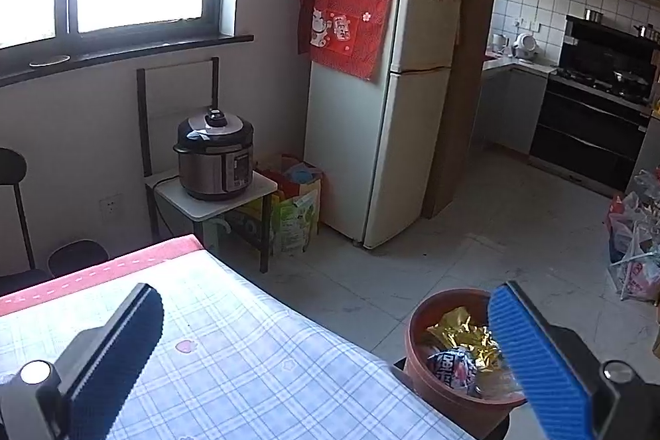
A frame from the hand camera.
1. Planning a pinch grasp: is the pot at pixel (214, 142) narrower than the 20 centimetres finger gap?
No
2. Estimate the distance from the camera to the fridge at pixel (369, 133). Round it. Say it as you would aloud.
One hundred seventy-three centimetres
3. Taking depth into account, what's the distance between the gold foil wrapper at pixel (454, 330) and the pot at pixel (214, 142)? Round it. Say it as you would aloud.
Ninety-five centimetres
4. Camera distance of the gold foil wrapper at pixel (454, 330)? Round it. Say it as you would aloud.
Sixty-five centimetres
